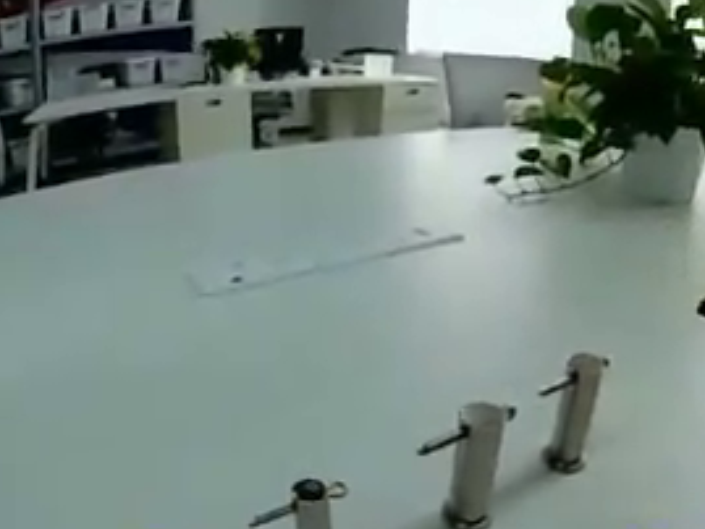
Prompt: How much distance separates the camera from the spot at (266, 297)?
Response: The depth is 0.47 meters.

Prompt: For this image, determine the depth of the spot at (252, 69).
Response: It's about 3.52 meters away.

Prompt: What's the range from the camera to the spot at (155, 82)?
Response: Depth: 4.88 meters.

